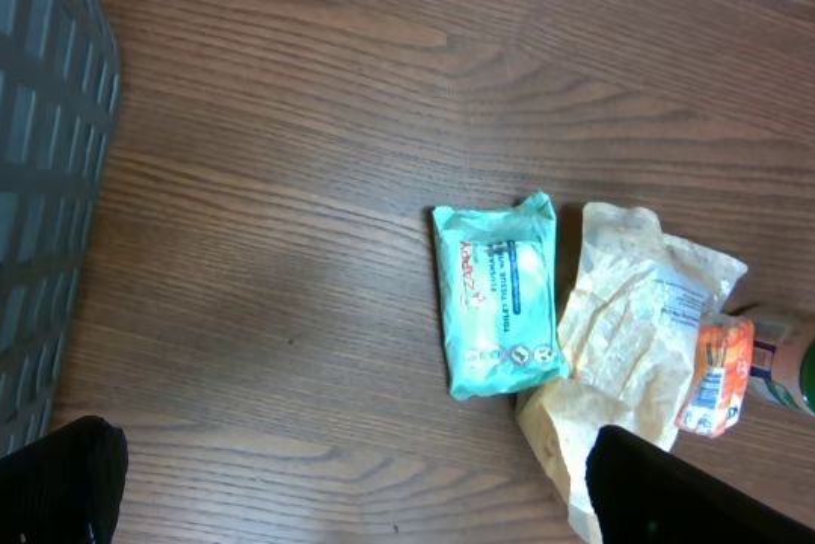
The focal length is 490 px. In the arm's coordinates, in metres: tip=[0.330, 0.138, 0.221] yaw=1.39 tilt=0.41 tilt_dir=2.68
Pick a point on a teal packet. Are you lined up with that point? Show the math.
Teal packet: pixel (495, 242)
Where the gripper would land: (310, 302)
Gap right in the image ≈ 0.115 m
Gap up in the image ≈ 0.040 m
Image right, in the arm's axes = (cos(yaw), sin(yaw)) = (cos(1.39), sin(1.39)) = (0.180, 0.984)
Image up, in the arm's axes = (-sin(yaw), cos(yaw)) = (-0.984, 0.180)
Move = gap right × image right + gap up × image up = 0.115 × (0.180, 0.984) + 0.040 × (-0.984, 0.180) = (-0.019, 0.120) m
New position = tip + move = (0.330, 0.138) + (-0.019, 0.120) = (0.311, 0.258) m
Distance to move = √((-0.019)² + 0.120²) = 0.121 m
Lined up (within 0.02 m)? 0.121 ≥ 0.02, so no
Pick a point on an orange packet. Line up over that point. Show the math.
Orange packet: pixel (723, 346)
Where the gripper would land: (310, 302)
Gap right in the image ≈ 0.257 m
Gap up in the image ≈ -0.023 m
Image right, in the arm's axes = (cos(yaw), sin(yaw)) = (cos(1.39), sin(1.39)) = (0.180, 0.984)
Image up, in the arm's axes = (-sin(yaw), cos(yaw)) = (-0.984, 0.180)
Move = gap right × image right + gap up × image up = 0.257 × (0.180, 0.984) + (-0.023) × (-0.984, 0.180) = (0.069, 0.249) m
New position = tip + move = (0.330, 0.138) + (0.069, 0.249) = (0.399, 0.387) m
Distance to move = √(0.069² + 0.249²) = 0.258 m
Lined up before moving (within 0.02 m)? 0.258 ≥ 0.02, so no
